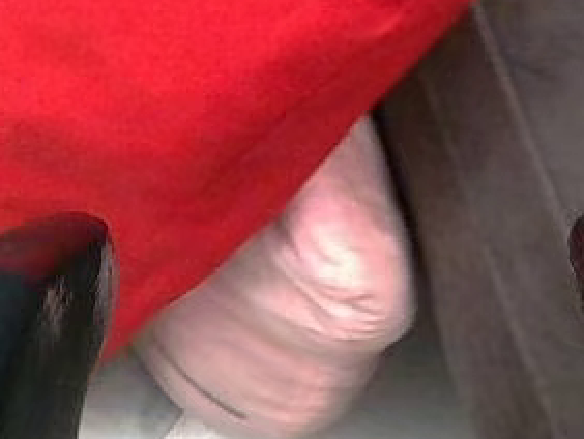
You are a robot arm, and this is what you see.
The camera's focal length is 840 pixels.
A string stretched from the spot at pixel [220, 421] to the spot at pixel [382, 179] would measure 22 cm.
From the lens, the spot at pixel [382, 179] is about 31 cm away.
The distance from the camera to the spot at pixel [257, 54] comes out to 20 cm.
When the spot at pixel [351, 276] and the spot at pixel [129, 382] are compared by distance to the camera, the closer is the spot at pixel [351, 276].
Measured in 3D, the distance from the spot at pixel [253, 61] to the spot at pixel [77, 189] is 10 cm.
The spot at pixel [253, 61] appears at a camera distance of 21 cm.
